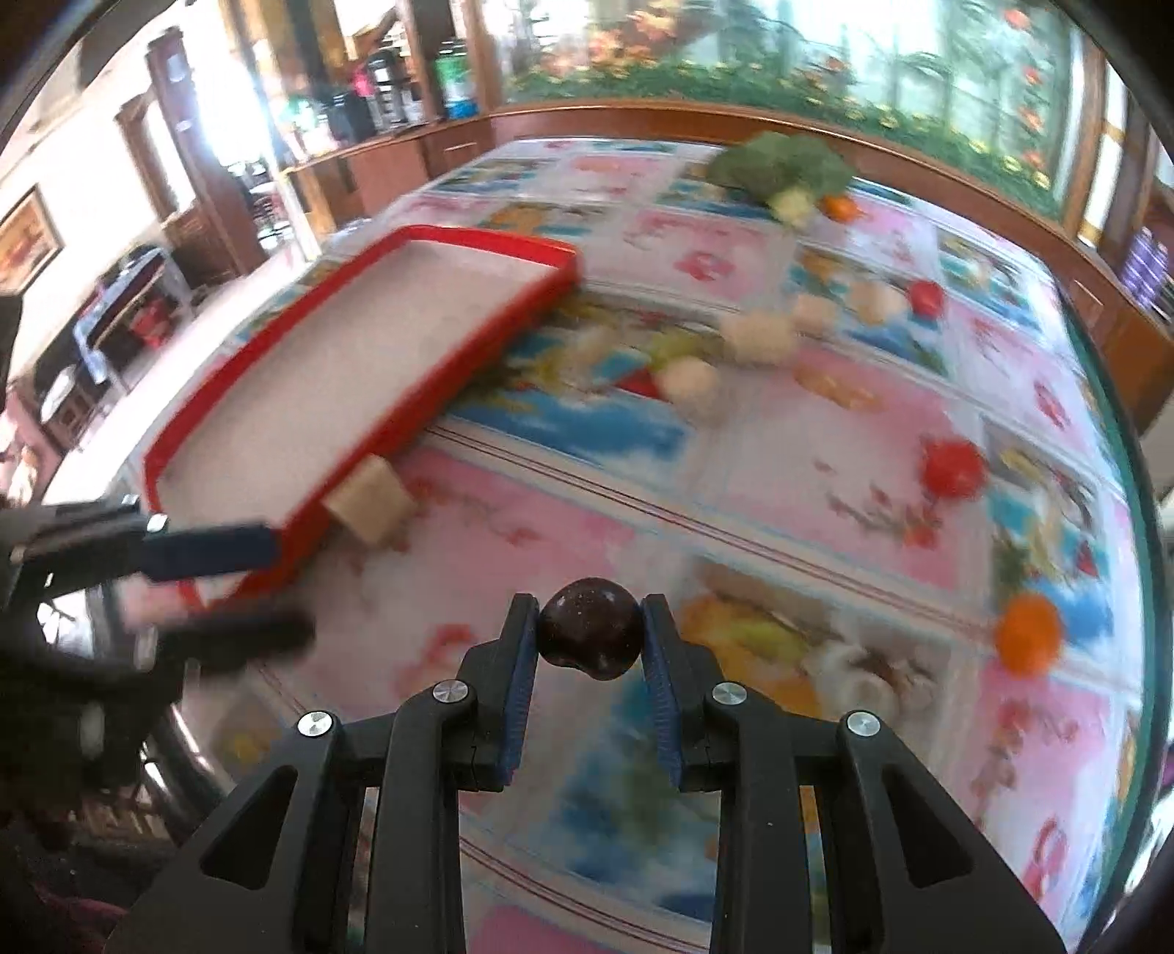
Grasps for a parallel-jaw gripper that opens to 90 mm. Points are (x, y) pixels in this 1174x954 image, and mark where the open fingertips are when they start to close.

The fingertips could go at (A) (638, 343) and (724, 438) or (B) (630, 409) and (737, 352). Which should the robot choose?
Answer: A

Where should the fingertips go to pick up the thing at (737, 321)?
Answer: [[657, 332], [756, 418]]

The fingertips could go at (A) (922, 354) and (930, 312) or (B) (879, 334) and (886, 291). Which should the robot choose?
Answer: B

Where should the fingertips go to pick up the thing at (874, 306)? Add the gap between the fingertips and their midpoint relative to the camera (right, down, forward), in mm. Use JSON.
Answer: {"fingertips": [[849, 291], [922, 332]], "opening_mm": 59, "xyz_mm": [205, -121, 238]}

